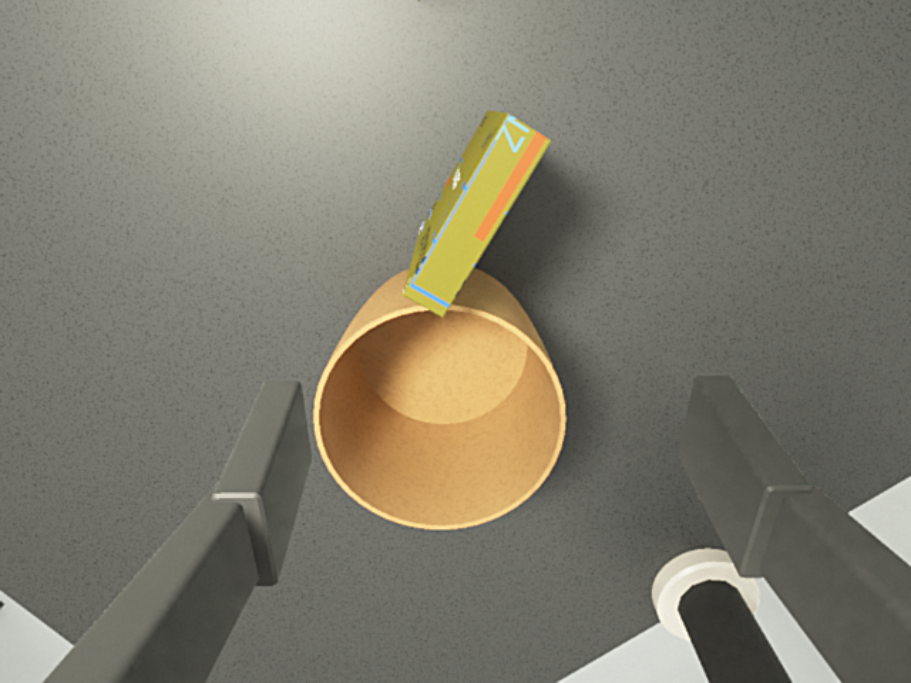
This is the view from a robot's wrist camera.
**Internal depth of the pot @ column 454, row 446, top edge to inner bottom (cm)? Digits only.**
12.5

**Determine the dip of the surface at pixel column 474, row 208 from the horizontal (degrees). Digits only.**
0

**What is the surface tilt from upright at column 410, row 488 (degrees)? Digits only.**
1

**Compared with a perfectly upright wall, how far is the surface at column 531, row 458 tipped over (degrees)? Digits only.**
1

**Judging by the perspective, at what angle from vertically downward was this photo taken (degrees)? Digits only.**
20

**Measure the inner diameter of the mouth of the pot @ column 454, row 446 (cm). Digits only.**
14.3

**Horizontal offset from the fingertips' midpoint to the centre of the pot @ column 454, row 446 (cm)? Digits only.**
12.0

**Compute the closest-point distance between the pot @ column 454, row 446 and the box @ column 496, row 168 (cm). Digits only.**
0.8

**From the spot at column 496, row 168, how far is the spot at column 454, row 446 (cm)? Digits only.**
26.1

